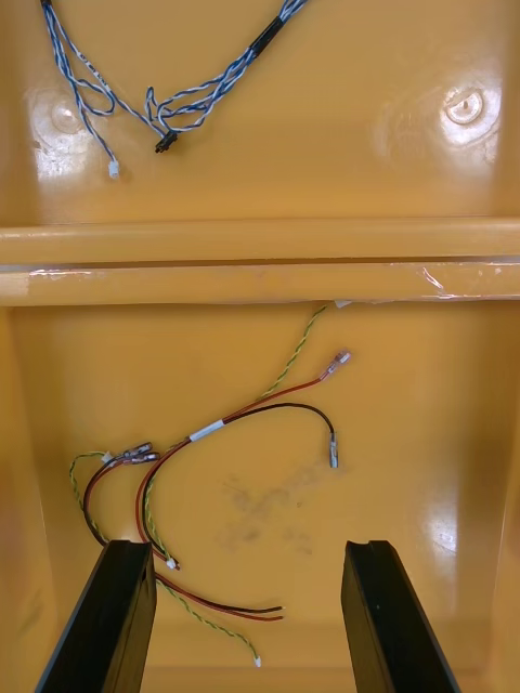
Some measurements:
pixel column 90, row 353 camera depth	25.2 centimetres
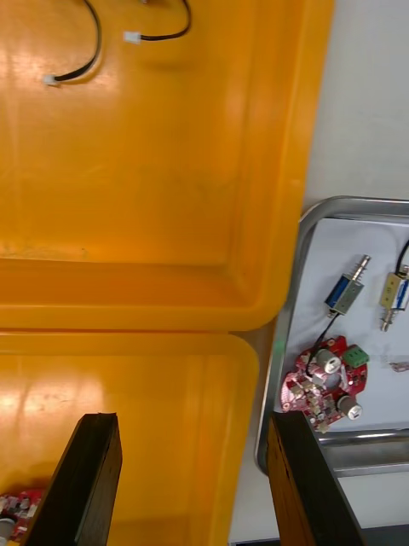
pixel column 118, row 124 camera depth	22.1 centimetres
